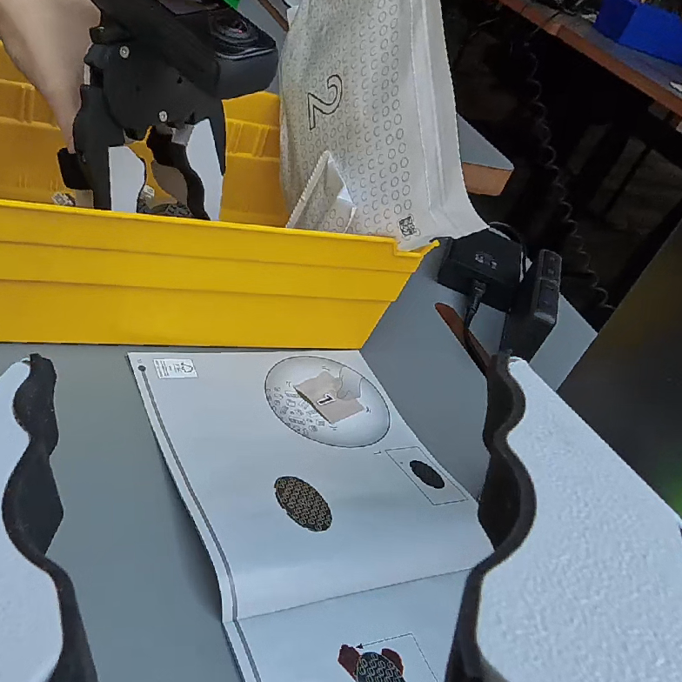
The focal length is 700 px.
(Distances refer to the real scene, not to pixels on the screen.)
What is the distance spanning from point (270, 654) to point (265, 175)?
0.425 m

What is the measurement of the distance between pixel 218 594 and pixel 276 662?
0.141 ft

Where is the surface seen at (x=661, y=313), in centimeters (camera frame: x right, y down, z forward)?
(14.5, -1.0, 34.1)

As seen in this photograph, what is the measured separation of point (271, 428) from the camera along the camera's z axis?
43.2cm

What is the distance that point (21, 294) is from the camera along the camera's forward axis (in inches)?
15.07

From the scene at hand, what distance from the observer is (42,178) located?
0.541 metres

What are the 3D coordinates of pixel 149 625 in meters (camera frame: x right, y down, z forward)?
(-0.088, 0.130, 0.301)

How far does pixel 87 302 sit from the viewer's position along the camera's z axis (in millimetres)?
403

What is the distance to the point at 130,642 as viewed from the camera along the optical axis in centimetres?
29.1

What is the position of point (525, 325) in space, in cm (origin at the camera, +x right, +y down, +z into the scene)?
(13.8, -0.9, 55.6)

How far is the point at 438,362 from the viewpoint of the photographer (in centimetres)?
56.1

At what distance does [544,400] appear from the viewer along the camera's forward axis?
117 mm

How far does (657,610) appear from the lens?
7.8cm

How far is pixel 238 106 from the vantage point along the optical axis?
0.580 m
